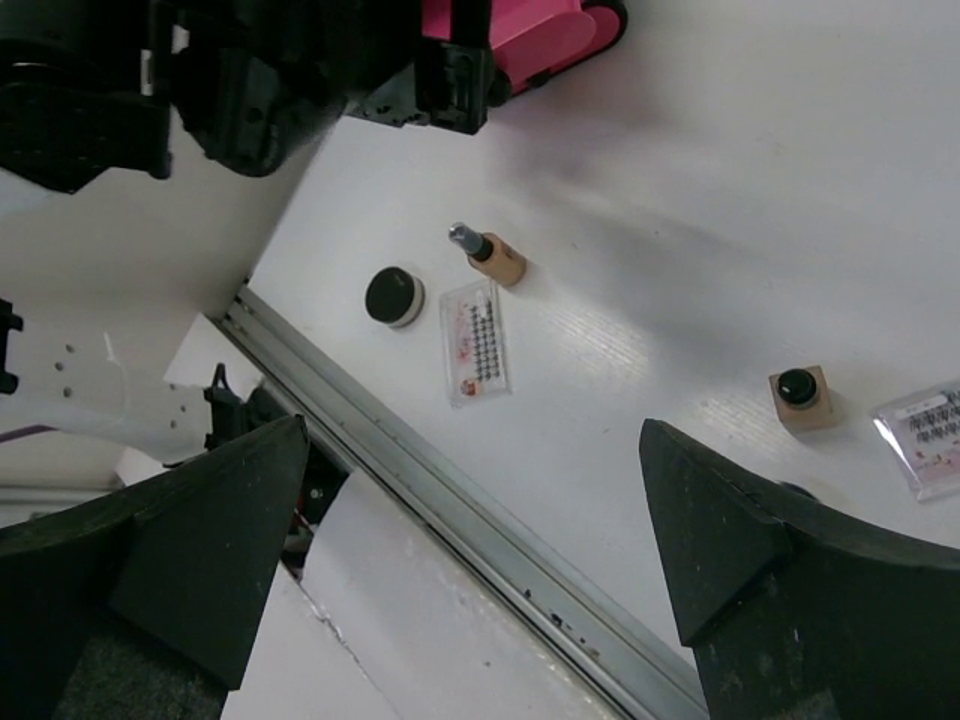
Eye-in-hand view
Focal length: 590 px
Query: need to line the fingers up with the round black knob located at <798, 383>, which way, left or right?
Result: right
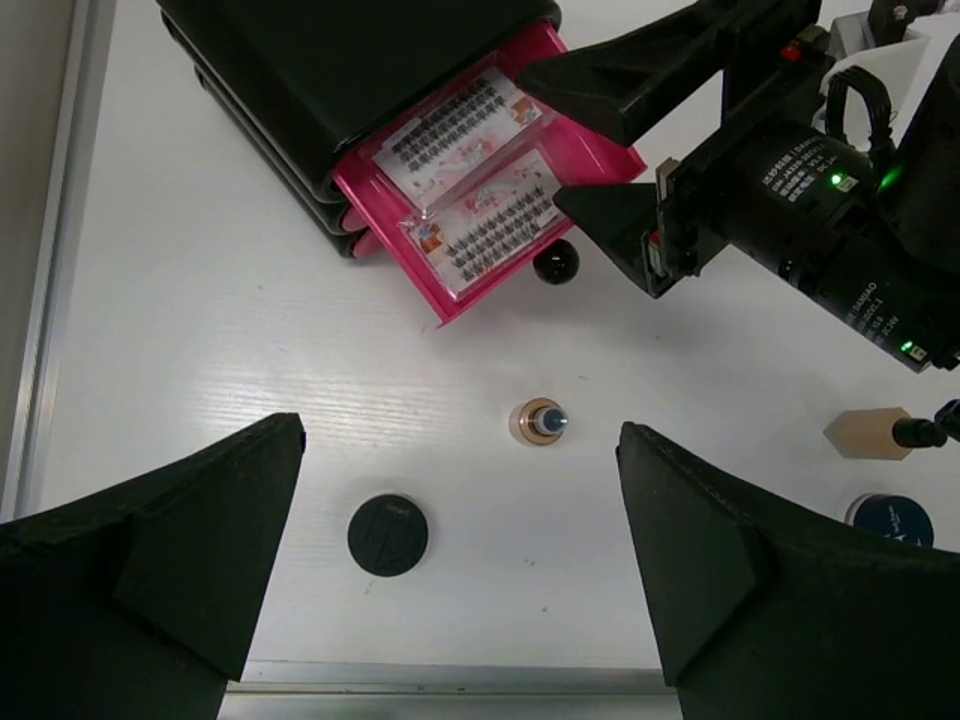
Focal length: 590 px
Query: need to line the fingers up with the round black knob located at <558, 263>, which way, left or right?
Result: right
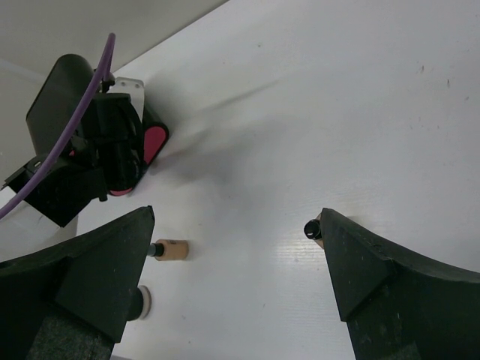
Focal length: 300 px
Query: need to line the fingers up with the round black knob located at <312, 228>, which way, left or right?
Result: right
